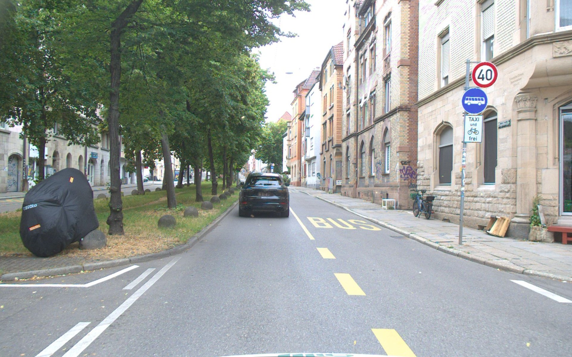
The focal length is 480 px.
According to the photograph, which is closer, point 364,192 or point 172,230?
point 172,230

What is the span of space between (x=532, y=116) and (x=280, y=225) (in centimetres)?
784

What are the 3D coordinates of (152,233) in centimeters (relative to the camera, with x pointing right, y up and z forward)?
(-328, -130, 1140)

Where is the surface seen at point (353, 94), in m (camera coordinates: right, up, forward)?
(4.78, 5.95, 36.76)

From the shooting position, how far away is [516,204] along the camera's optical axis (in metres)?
13.1

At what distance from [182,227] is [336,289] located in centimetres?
698

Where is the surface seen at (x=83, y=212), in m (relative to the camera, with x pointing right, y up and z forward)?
(-3.68, -0.62, 8.55)

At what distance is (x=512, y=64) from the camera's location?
1331 centimetres

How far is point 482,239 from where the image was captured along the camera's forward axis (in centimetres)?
1220

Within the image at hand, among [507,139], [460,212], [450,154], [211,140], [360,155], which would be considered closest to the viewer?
[507,139]

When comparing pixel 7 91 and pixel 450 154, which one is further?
pixel 450 154

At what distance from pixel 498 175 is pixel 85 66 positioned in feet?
39.1

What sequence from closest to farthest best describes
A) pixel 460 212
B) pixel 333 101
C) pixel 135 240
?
pixel 135 240, pixel 460 212, pixel 333 101

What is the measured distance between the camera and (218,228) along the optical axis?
1470 centimetres

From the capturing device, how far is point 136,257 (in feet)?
27.8

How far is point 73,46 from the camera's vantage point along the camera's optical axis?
10.2 metres

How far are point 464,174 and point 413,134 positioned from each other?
325 inches

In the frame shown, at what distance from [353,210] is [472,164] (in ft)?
27.9

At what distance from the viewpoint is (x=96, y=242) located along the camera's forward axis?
8788 mm

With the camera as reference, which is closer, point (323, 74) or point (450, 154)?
point (450, 154)

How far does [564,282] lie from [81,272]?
25.7ft

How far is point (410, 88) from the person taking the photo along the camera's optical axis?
2444 cm

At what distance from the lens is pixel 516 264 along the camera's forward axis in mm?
9056
